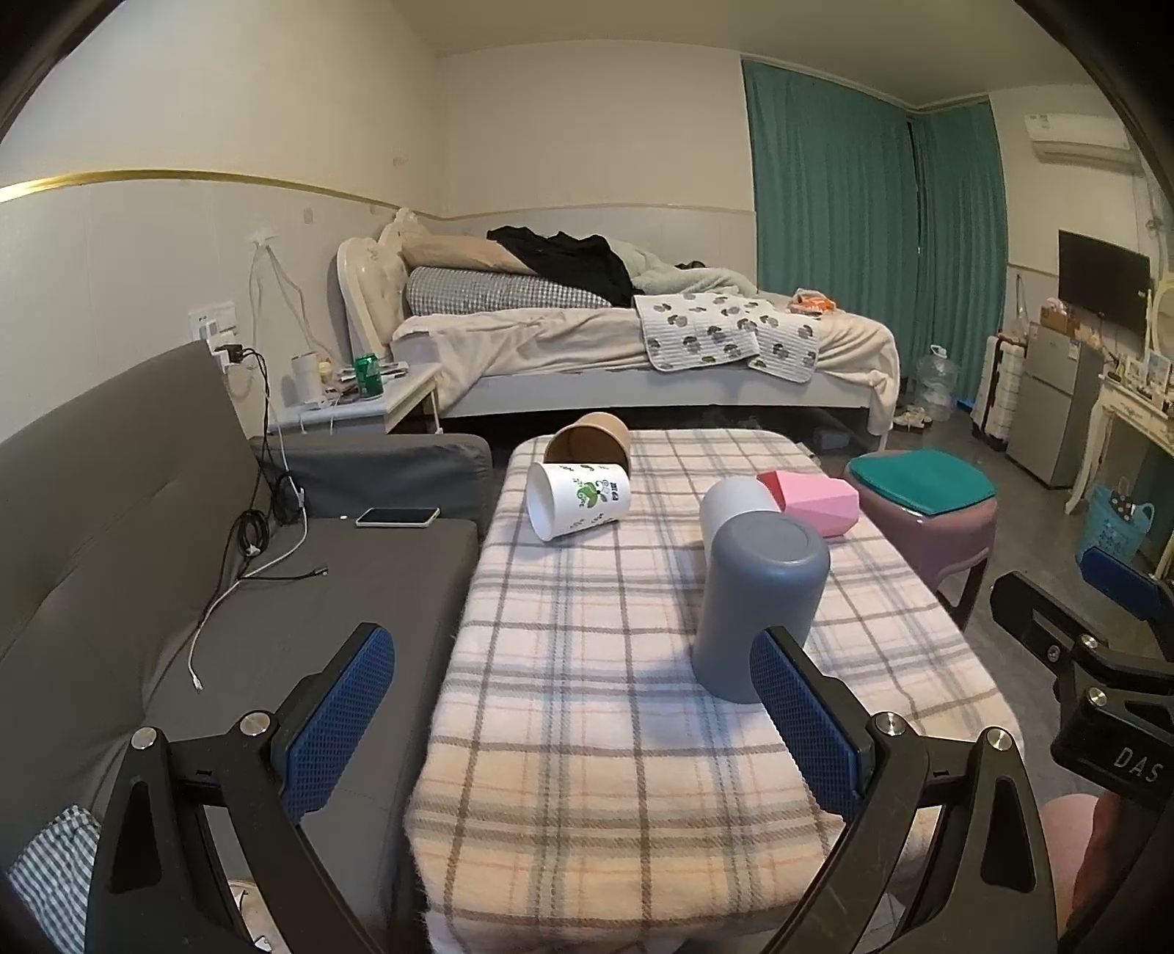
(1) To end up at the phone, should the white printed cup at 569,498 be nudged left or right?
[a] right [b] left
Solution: b
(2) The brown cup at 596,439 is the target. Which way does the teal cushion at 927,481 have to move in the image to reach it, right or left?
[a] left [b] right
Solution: a
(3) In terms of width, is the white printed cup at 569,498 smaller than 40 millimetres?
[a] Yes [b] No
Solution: b
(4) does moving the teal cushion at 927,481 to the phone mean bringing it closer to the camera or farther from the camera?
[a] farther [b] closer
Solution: a
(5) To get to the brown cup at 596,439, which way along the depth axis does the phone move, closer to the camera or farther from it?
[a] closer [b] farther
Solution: a
